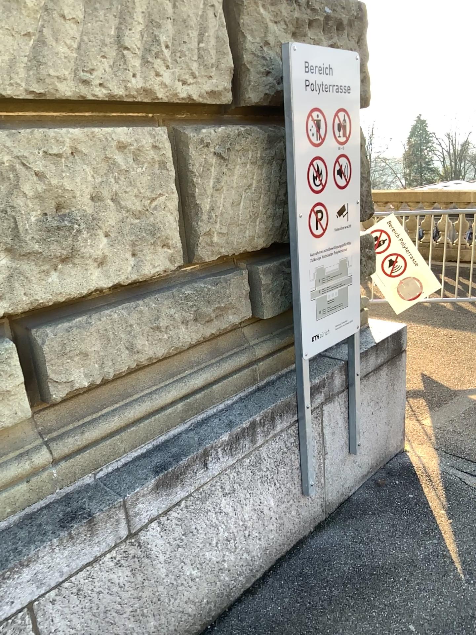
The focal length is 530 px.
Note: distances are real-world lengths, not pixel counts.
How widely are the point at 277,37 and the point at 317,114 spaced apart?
0.33 metres

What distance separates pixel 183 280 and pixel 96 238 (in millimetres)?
413

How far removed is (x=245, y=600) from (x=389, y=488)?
0.96 meters

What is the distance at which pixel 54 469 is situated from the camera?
148 centimetres

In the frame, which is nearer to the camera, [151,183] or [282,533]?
[151,183]

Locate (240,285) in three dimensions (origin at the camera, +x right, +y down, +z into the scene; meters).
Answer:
(0.01, -0.09, 1.95)

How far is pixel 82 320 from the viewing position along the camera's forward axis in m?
1.49

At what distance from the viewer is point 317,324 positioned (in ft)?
6.77

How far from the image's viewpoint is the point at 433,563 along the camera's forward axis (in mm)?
2096

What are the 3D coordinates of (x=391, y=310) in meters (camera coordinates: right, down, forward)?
(1.42, 0.00, 4.81)

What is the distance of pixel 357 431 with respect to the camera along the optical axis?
7.99 feet

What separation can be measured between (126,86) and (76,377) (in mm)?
820

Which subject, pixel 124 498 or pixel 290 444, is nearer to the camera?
pixel 124 498

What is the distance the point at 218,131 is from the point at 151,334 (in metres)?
0.72

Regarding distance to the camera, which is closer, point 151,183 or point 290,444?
point 151,183

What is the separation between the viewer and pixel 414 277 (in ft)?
15.5

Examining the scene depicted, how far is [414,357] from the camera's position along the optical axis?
4270 mm

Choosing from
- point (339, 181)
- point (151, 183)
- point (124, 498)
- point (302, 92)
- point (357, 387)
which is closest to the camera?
point (124, 498)

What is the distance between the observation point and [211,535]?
5.92ft

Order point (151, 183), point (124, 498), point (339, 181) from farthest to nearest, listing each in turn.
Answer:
point (339, 181), point (151, 183), point (124, 498)

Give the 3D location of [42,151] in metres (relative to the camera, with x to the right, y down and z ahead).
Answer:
(-0.50, -0.41, 1.34)

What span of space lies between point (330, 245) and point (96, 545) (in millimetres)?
1314

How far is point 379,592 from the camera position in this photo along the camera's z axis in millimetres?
1951
